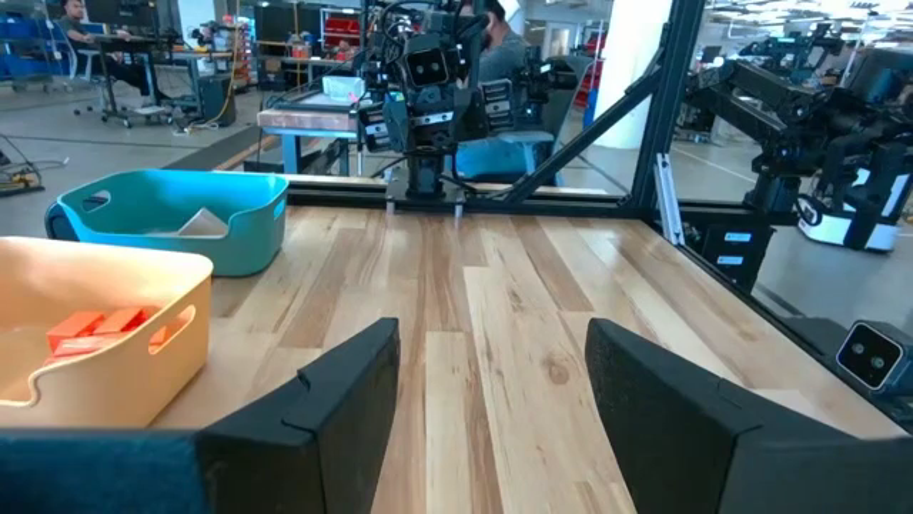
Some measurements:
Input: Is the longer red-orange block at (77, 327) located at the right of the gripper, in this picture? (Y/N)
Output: N.
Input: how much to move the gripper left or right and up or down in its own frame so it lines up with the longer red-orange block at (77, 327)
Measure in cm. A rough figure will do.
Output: The gripper should go 29 cm to the left and 11 cm down.
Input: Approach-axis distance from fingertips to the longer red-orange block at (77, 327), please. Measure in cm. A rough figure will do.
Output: Roughly 20 cm ahead of the tips.
